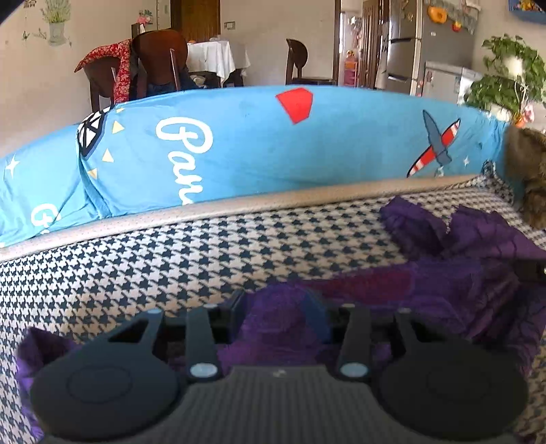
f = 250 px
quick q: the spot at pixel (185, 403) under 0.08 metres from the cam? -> Yep.
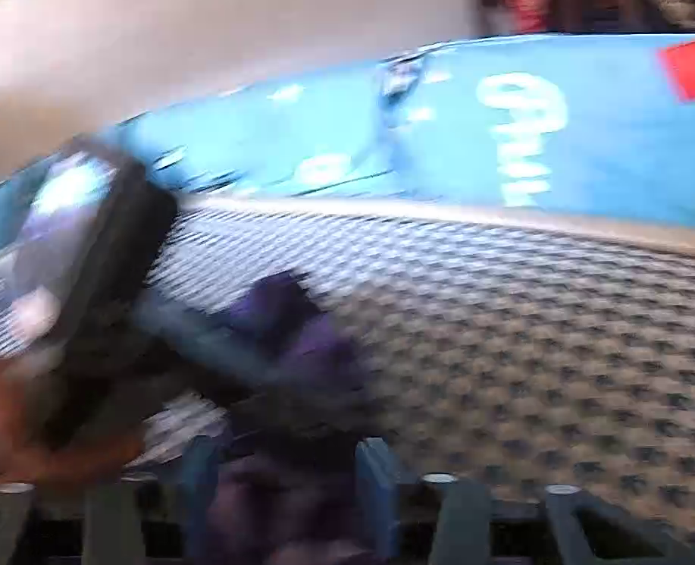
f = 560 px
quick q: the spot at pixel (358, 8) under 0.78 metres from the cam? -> Nope.
